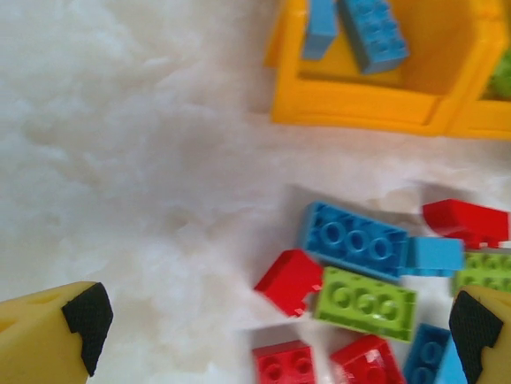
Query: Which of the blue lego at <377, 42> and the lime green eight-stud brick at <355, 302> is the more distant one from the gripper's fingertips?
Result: the blue lego
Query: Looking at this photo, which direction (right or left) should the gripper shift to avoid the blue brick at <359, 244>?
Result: left
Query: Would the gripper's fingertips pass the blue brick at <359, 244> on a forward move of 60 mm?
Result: nope
